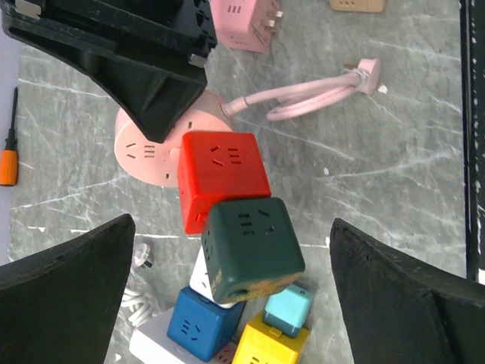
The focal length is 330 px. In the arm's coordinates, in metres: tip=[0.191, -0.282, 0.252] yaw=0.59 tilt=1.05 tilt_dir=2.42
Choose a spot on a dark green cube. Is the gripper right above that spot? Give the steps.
Dark green cube: pixel (252, 246)
Where the gripper would land: (284, 221)
Error right in the picture ~ -0.016 m
Error up in the picture ~ -0.016 m
Picture right, in the arm's axes = (cos(yaw), sin(yaw)) = (cos(0.59), sin(0.59)) = (0.831, 0.556)
Picture up, in the arm's axes = (-sin(yaw), cos(yaw)) = (-0.556, 0.831)
Move = error right * picture right + error up * picture up = -0.016 * (0.831, 0.556) + (-0.016) * (-0.556, 0.831) = (-0.004, -0.022) m
Goal = tip + move = (0.191, -0.282) + (-0.004, -0.022) = (0.187, -0.304) m
Length of the move = sqrt((-0.004)**2 + (-0.022)**2) = 0.022 m
Lined up (within 0.02 m)? 0.022 >= 0.02, so no
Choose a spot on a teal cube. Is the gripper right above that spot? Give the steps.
Teal cube: pixel (287, 307)
Where the gripper would land: (284, 221)
Error right in the picture ~ -0.036 m
Error up in the picture ~ -0.089 m
Picture right, in the arm's axes = (cos(yaw), sin(yaw)) = (cos(0.59), sin(0.59)) = (0.831, 0.556)
Picture up, in the arm's axes = (-sin(yaw), cos(yaw)) = (-0.556, 0.831)
Move = error right * picture right + error up * picture up = -0.036 * (0.831, 0.556) + (-0.089) * (-0.556, 0.831) = (0.020, -0.094) m
Goal = tip + move = (0.191, -0.282) + (0.020, -0.094) = (0.211, -0.376) m
Length of the move = sqrt(0.020**2 + (-0.094)**2) = 0.096 m
Lined up (within 0.02 m)? 0.096 >= 0.02, so no
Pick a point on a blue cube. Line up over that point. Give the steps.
Blue cube: pixel (197, 328)
Where the gripper would land: (284, 221)
Error right in the picture ~ -0.129 m
Error up in the picture ~ -0.118 m
Picture right, in the arm's axes = (cos(yaw), sin(yaw)) = (cos(0.59), sin(0.59)) = (0.831, 0.556)
Picture up, in the arm's axes = (-sin(yaw), cos(yaw)) = (-0.556, 0.831)
Move = error right * picture right + error up * picture up = -0.129 * (0.831, 0.556) + (-0.118) * (-0.556, 0.831) = (-0.042, -0.170) m
Goal = tip + move = (0.191, -0.282) + (-0.042, -0.170) = (0.149, -0.452) m
Length of the move = sqrt((-0.042)**2 + (-0.170)**2) = 0.175 m
Lined up before moving (within 0.02 m)? 0.175 >= 0.02, so no
